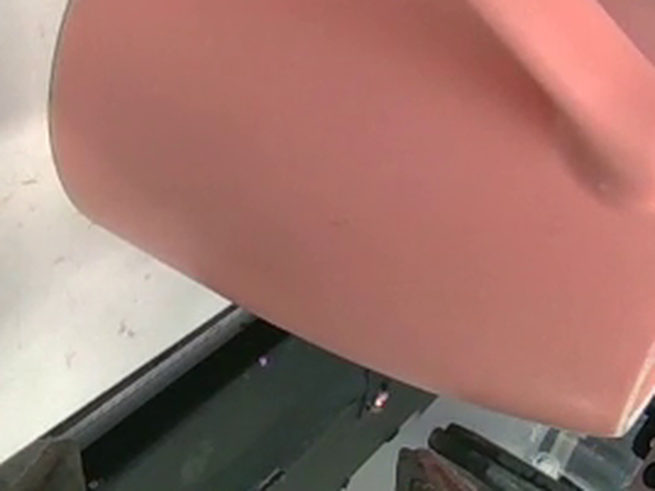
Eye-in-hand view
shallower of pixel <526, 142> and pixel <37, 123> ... pixel <526, 142>
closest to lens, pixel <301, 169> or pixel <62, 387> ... pixel <301, 169>
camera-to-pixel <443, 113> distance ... 0.149 meters
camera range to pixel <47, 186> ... 0.187 meters
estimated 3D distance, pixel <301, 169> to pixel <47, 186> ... 0.055 meters
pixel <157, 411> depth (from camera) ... 0.277 meters
